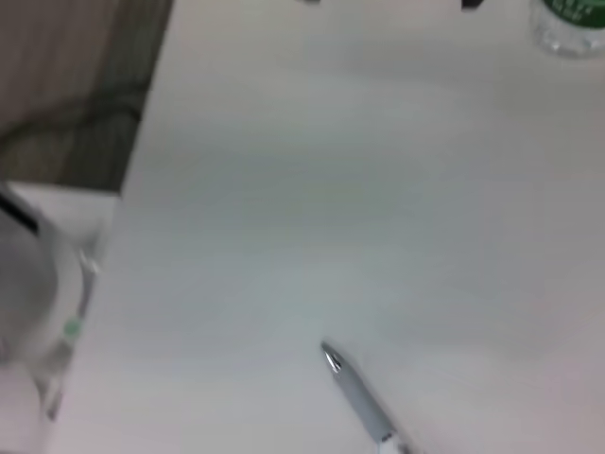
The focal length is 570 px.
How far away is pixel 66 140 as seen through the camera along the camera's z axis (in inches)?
52.66

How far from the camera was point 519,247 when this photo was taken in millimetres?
322

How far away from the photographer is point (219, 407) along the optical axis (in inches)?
11.62

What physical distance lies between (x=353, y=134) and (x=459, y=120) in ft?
0.22

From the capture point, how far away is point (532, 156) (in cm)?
34.3

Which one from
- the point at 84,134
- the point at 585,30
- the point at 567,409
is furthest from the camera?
the point at 84,134

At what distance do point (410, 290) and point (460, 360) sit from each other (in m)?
0.04

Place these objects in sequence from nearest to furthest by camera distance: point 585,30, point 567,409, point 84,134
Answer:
point 567,409, point 585,30, point 84,134

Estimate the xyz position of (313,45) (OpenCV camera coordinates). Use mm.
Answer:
(3, -121, 383)

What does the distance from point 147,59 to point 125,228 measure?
118.4 cm

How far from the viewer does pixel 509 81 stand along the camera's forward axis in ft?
1.20

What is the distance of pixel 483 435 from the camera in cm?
28.6

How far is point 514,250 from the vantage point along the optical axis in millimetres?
321

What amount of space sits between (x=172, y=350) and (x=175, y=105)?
6.20 inches

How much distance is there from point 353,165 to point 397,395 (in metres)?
0.14

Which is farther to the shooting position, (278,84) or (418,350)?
(278,84)

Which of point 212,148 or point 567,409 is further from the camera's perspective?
point 212,148

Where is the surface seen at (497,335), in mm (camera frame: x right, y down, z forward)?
(100, 57, 304)

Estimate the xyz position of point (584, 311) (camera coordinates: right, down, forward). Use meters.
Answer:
(0.146, 0.044, 0.307)

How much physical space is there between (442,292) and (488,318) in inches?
1.05

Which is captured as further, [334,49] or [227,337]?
[334,49]

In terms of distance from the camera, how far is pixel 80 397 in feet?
0.99

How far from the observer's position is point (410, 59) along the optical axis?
1.230 ft
